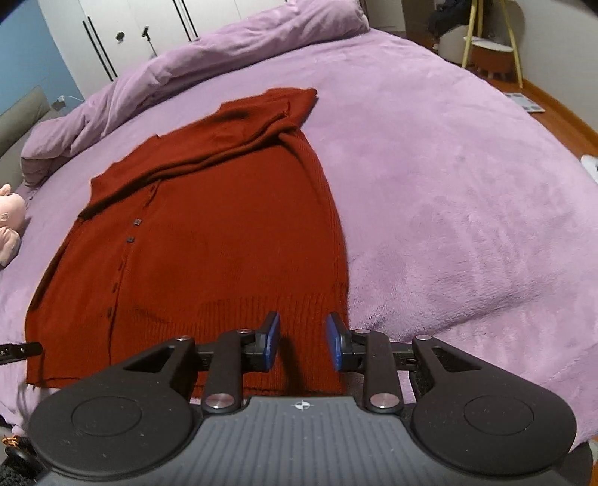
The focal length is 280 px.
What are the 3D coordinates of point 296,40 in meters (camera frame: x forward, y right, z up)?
(0.701, -0.023, 0.682)

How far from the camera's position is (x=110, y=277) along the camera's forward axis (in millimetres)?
259

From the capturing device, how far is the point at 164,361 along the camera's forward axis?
0.077m

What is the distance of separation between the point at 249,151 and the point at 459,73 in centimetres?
41.0

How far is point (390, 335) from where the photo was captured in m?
0.162

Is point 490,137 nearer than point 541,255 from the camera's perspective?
No

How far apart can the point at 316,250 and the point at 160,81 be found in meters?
0.935

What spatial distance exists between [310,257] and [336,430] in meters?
0.167

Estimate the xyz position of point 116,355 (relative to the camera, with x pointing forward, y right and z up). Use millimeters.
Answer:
(196, -168, -92)

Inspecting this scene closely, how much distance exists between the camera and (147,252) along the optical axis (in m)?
0.263

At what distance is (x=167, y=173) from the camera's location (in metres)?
0.350

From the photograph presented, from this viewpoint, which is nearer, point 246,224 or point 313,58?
point 246,224

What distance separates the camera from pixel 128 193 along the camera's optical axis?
365 mm

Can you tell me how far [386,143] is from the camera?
10.95 inches

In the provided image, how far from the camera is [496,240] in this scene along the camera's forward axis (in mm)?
171

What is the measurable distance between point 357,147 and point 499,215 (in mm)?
166

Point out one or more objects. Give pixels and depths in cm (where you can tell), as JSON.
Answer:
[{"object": "purple bed cover", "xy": [467, 209], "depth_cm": 19.4}, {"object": "bunched purple duvet", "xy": [209, 49], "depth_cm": 67.5}, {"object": "yellow-legged stool", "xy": [490, 41]}]

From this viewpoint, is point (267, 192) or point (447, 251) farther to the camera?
point (267, 192)
